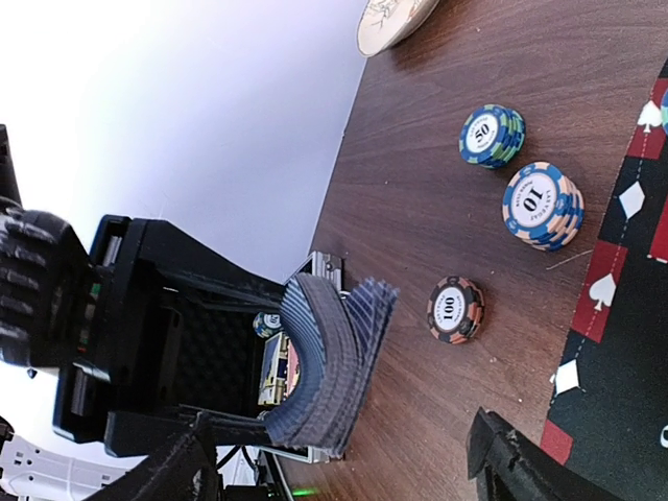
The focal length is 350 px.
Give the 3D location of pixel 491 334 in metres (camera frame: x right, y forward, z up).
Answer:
(0.084, 0.181, -0.048)

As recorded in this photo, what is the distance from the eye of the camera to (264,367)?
1.447 ft

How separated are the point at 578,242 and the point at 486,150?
78 millimetres

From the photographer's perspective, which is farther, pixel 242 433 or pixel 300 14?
pixel 300 14

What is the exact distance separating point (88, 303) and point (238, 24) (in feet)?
1.536

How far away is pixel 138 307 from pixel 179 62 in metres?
0.425

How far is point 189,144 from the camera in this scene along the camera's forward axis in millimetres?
448

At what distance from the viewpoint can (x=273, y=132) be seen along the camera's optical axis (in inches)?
19.00

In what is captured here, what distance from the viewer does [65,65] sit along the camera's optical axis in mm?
347

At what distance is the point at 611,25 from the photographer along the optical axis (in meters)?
0.129

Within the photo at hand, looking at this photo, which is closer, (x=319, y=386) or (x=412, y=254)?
(x=319, y=386)

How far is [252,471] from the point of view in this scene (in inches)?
16.91

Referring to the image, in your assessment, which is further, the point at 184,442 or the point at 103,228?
the point at 103,228

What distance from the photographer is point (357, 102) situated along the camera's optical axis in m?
0.442

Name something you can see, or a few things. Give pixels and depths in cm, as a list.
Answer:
- wall (189, 104): 43.4 cm

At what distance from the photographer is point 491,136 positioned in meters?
0.189

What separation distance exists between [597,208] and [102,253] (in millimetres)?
225

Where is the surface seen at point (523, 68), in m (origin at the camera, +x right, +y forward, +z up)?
(0.121, 0.191, 0.118)
